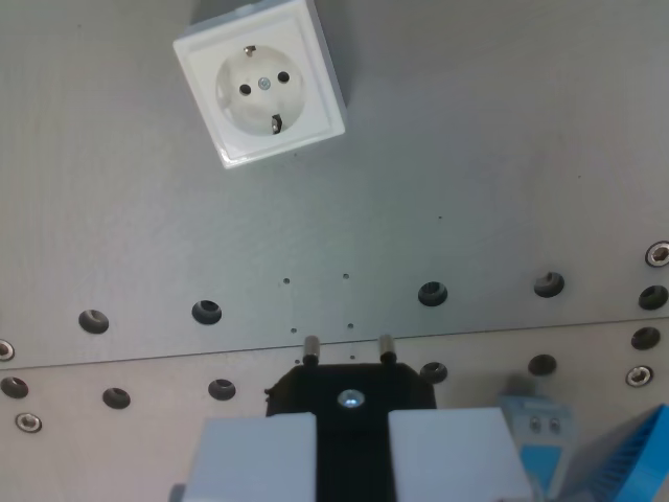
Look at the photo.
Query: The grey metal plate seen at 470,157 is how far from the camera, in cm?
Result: 35.1
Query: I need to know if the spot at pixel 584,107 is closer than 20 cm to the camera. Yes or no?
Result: No.
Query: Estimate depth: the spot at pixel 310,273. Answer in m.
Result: 0.382
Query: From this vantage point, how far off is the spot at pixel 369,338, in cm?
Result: 40.5
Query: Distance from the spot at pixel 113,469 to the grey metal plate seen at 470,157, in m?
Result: 0.325
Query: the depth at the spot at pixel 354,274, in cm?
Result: 38.3
